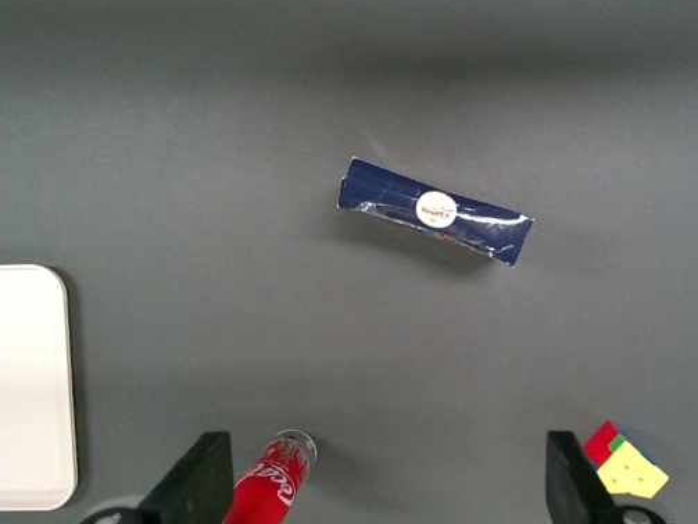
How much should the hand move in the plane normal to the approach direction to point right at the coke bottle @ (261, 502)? Left by 0.12 m, then down by 0.19 m.
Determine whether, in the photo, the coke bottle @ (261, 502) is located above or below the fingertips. Below.
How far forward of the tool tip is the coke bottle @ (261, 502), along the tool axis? 0.27 m.
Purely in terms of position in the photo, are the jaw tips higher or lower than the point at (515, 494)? Higher.
